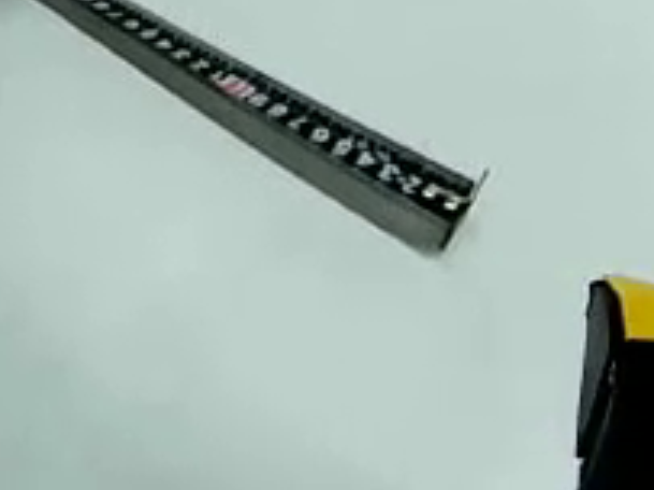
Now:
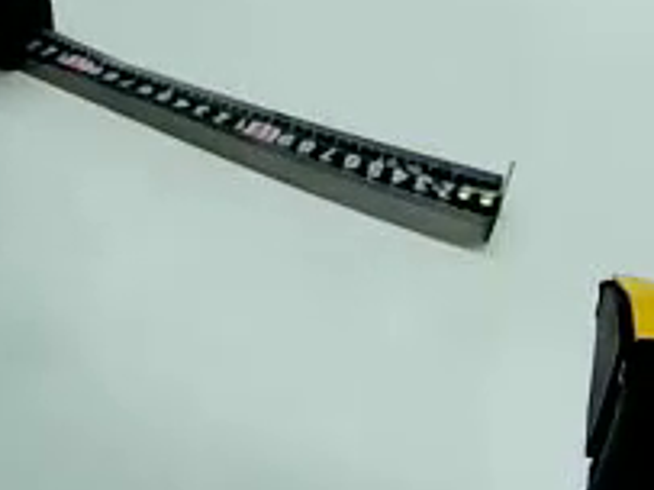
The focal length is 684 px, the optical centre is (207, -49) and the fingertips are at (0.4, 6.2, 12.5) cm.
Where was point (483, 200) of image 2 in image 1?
[447, 203]
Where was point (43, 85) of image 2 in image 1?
[35, 3]
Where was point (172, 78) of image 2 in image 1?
[160, 18]
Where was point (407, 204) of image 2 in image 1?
[369, 192]
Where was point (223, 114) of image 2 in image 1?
[203, 62]
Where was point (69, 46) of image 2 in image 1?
out of view
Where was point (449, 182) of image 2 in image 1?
[417, 176]
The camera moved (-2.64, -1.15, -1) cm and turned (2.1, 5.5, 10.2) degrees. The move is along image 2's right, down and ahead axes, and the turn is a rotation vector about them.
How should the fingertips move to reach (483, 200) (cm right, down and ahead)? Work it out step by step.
Match in image 1: (447, 203)
Lens distortion: too large to triangulate
Depth ≈ 22.8 cm
Right of the camera ≈ 10.3 cm
Down from the camera ≈ 9.3 cm
Offset = (right, down, depth) − fingertips = (10.3, 9.3, 22.8) − (0.4, 6.2, 12.5) = (9.9, 3.1, 10.3) cm
Would the fingertips close on that exact spot? no
